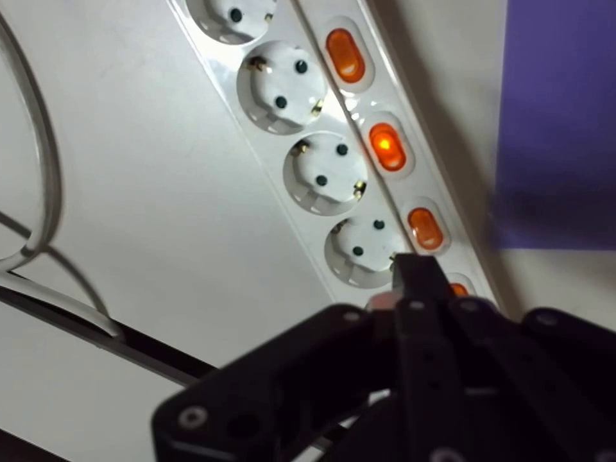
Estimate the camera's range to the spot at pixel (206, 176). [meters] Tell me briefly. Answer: From the lens, the spot at pixel (206, 176) is about 0.274 meters away.
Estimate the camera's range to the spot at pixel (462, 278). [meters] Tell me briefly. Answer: From the lens, the spot at pixel (462, 278) is about 0.227 meters away.
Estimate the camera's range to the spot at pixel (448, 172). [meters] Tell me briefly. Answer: From the lens, the spot at pixel (448, 172) is about 0.240 meters away.
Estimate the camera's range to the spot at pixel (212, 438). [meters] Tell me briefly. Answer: From the lens, the spot at pixel (212, 438) is about 0.084 meters away.
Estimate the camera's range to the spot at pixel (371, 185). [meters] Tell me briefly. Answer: From the lens, the spot at pixel (371, 185) is about 0.213 meters away.
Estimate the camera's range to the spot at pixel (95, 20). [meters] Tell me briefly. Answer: From the lens, the spot at pixel (95, 20) is about 0.252 meters away.
